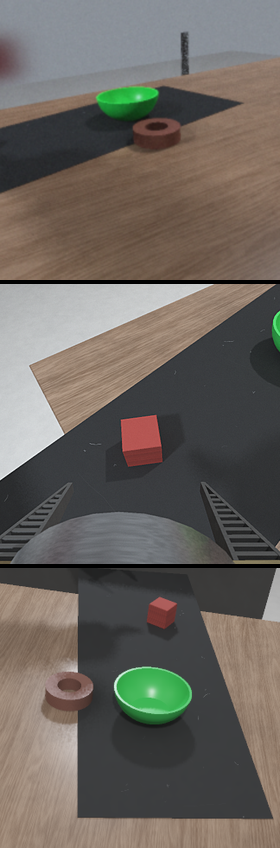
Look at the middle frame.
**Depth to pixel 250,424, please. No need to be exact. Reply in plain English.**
Measured from the camera, pixel 250,424 is 246 millimeters away.

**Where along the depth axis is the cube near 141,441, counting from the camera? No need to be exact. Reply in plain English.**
Seen from the camera, the cube near 141,441 lies at a depth of 209 millimeters.

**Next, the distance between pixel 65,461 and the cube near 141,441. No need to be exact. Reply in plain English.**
The estimated distance from the cube near 141,441 to pixel 65,461 is 91 millimeters.

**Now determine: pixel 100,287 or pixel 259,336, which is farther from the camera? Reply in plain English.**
Between pixel 100,287 and pixel 259,336, the more distant from the lens is pixel 100,287.

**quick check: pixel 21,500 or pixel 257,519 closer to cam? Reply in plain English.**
Looking at pixel 21,500 and pixel 257,519, the camera sits closer to pixel 257,519.

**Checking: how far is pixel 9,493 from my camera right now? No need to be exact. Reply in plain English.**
The camera is separated from pixel 9,493 by 233 millimeters.

